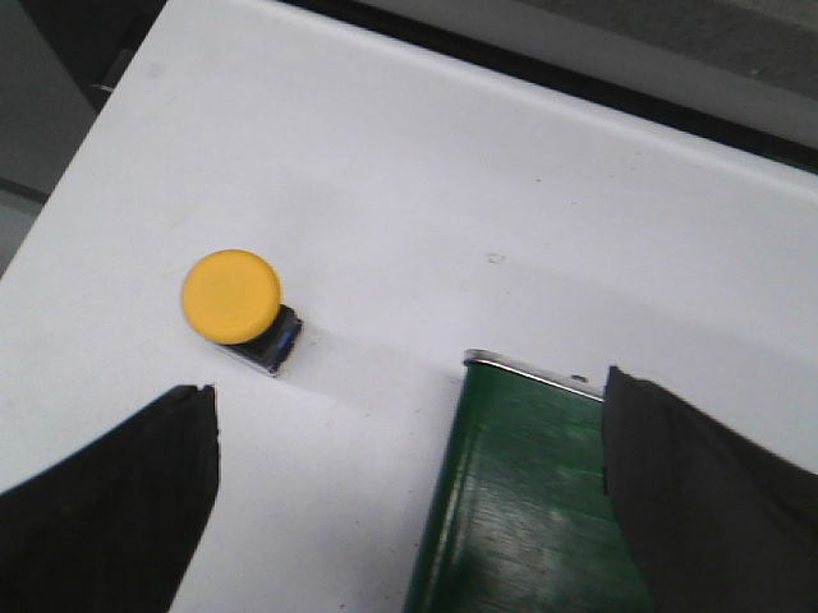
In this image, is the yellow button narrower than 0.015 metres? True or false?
false
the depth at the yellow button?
approx. 0.245 metres
